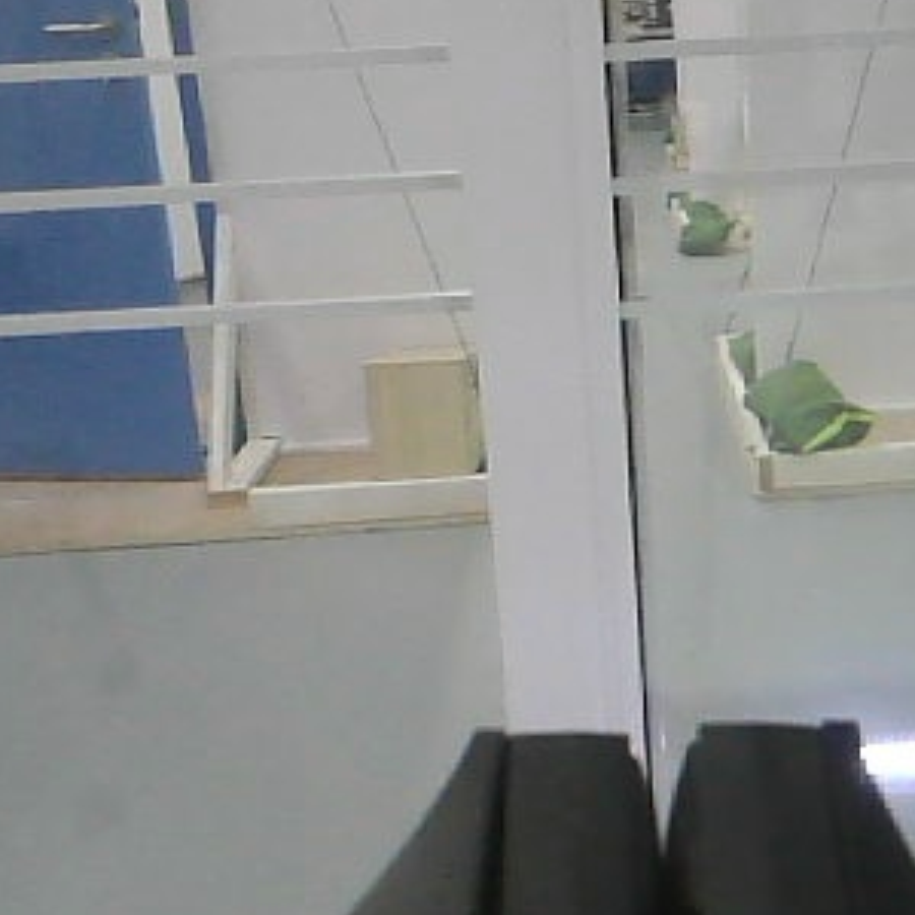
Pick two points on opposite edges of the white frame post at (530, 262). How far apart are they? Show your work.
Actual span ≈ 7.7 cm
Opposite edges: (471, 267), (614, 256)
Span in pixels = √((614 − 471)² + (267 − 256)²) = 143 px
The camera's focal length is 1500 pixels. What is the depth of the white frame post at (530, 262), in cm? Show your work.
Depth = focal length × actual span ÷ span in pixels = 1500 × 7.7 ÷ 143 = 80.8 cm
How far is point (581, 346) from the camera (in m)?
0.822
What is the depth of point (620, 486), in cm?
84.7
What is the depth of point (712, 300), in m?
0.829
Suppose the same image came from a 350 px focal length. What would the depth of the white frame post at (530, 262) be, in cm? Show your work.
Depth = focal length × actual span ÷ span in pixels = 350 × 7.7 ÷ 143 = 18.8 cm
